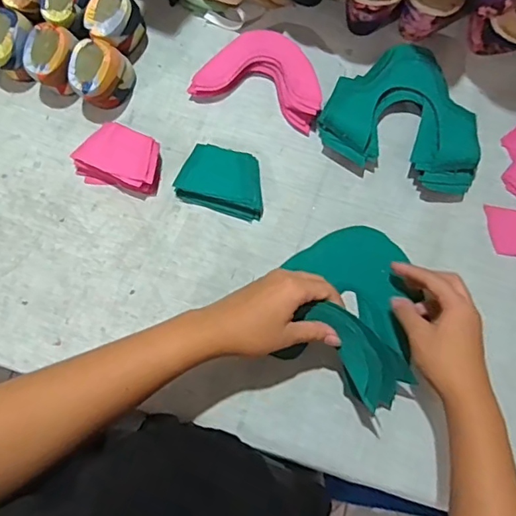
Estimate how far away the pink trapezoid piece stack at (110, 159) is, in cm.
56.0
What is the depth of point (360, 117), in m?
0.542
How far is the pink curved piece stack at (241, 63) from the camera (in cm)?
58.6
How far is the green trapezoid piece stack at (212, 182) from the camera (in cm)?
55.5
